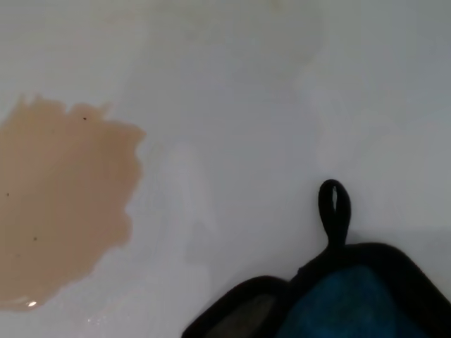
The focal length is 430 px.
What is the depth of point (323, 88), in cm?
24.4
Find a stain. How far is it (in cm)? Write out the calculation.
Location: (64, 196)
Edges: (71, 108), (71, 282)
Size in the image = 282 - 108 = 174 px
Real size ≈ 9.4 cm
Depth = focal length · real size / size in the image = 430 · 9.4 / 174 = 23.2 cm
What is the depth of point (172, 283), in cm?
22.1
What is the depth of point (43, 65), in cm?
24.1
